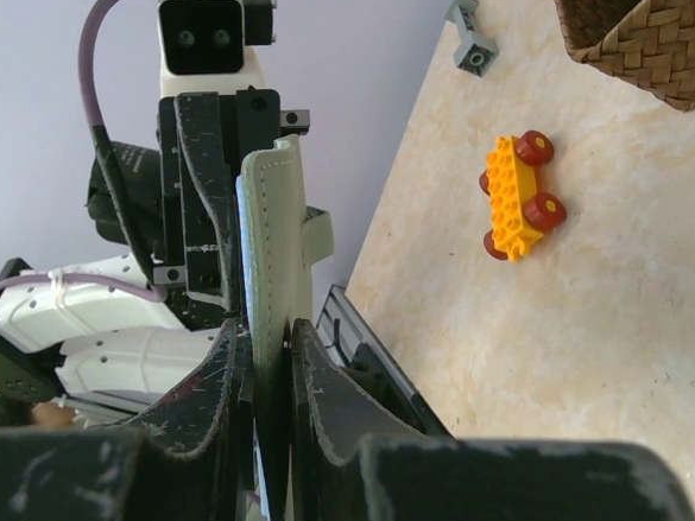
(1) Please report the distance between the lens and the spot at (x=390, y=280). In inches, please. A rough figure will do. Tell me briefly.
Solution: The z-distance from the camera to the spot at (x=390, y=280) is 26 in.
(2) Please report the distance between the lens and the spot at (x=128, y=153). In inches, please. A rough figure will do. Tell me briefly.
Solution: The z-distance from the camera to the spot at (x=128, y=153) is 12 in.
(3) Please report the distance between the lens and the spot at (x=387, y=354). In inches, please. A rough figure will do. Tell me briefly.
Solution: The z-distance from the camera to the spot at (x=387, y=354) is 24 in.
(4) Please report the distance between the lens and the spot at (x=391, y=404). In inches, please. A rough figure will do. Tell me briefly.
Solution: The z-distance from the camera to the spot at (x=391, y=404) is 21 in.
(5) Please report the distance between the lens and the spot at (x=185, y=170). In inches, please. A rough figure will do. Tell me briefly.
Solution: The z-distance from the camera to the spot at (x=185, y=170) is 10 in.
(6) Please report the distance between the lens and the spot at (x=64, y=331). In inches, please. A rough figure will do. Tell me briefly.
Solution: The z-distance from the camera to the spot at (x=64, y=331) is 17 in.
